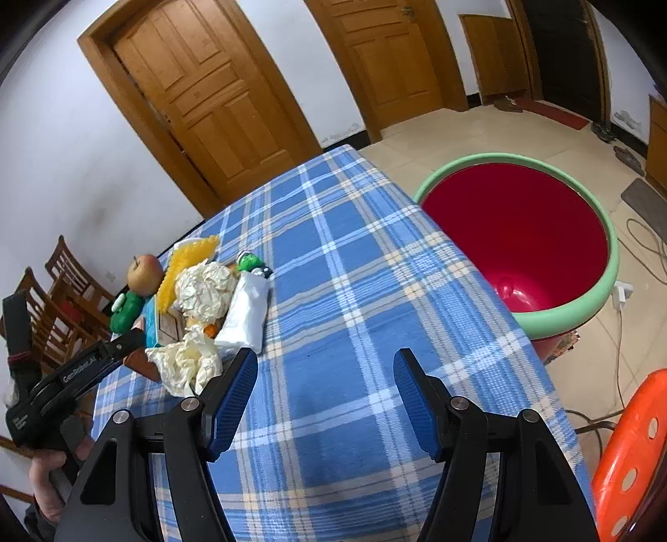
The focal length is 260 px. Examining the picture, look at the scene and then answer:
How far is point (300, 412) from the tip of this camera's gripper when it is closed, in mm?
56

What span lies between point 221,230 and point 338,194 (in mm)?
205

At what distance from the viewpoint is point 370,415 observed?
136 millimetres

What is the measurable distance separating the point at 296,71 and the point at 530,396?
1771 mm

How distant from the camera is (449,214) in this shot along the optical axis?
1.008 feet

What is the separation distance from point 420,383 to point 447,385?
0.191ft

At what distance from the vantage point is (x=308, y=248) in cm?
25.4

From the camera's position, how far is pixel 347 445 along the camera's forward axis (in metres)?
0.129

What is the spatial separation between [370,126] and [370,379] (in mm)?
1859

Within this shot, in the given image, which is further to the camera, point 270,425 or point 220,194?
point 220,194

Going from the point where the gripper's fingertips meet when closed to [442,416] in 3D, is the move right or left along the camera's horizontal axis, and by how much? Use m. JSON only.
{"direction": "right", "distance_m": 0.035}

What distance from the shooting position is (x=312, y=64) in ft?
3.810

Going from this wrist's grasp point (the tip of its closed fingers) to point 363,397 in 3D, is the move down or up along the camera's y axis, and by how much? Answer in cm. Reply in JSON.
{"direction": "down", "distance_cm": 3.1}

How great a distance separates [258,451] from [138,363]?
0.525ft

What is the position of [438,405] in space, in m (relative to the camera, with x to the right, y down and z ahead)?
(0.036, 0.040, 0.073)

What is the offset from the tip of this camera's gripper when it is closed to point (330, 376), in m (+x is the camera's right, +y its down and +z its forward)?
(0.000, 0.024, 0.033)

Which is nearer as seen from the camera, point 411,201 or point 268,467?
point 268,467

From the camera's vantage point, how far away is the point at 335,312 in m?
0.194

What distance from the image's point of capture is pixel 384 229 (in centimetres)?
22.8

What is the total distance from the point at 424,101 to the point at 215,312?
2.312 meters

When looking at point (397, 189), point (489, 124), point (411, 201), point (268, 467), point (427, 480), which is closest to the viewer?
point (427, 480)

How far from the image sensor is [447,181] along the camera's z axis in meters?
0.281

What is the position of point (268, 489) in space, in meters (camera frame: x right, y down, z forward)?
(-0.038, 0.132, 0.124)

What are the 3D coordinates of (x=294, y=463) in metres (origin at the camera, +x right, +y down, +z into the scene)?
(-0.021, 0.111, 0.132)

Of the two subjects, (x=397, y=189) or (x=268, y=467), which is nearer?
(x=268, y=467)

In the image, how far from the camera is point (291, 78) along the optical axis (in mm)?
1199

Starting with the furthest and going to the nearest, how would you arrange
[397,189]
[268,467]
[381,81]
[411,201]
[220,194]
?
1. [220,194]
2. [381,81]
3. [397,189]
4. [411,201]
5. [268,467]
